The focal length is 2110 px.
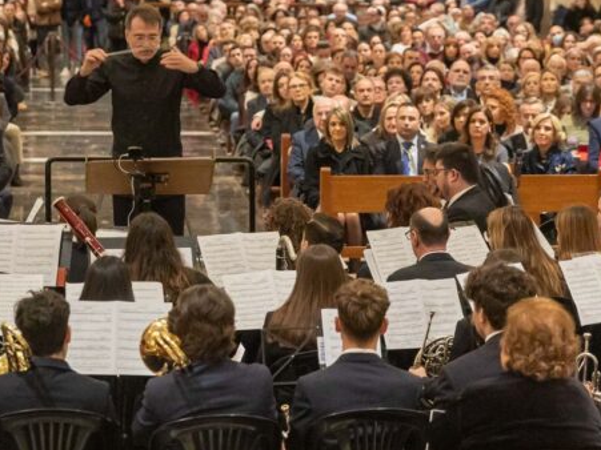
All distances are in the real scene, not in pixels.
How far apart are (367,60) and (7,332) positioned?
464 inches

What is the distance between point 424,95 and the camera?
16952 millimetres

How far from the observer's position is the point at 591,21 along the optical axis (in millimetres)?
25659

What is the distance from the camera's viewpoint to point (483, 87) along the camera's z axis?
16262 mm

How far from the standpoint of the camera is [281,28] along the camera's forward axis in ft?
83.4

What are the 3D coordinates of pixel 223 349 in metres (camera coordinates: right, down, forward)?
(-0.29, 0.47, 7.89)

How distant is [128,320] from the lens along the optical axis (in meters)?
8.47

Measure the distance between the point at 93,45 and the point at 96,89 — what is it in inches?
815

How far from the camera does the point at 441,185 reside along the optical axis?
11858 millimetres

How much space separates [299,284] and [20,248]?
2056 millimetres

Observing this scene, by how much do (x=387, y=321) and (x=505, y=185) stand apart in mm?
4645

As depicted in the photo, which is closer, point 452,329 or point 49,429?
point 49,429

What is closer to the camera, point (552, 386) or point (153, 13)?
point (552, 386)

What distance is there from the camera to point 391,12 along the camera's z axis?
29.0 meters

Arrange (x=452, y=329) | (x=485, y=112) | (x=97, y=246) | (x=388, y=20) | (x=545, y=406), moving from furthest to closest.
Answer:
(x=388, y=20)
(x=485, y=112)
(x=97, y=246)
(x=452, y=329)
(x=545, y=406)

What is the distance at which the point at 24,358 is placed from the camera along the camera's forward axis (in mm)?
8008

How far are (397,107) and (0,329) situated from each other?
18.8 ft

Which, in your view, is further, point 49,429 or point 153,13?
point 153,13

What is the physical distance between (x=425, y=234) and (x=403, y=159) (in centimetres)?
435

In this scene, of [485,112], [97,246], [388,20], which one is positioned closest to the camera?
[97,246]

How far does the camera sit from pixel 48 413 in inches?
301

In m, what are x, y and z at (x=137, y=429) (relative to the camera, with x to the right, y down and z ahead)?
(-0.60, 0.76, 7.83)

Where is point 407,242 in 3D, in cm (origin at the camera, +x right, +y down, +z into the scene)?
(52, 9, 1039)
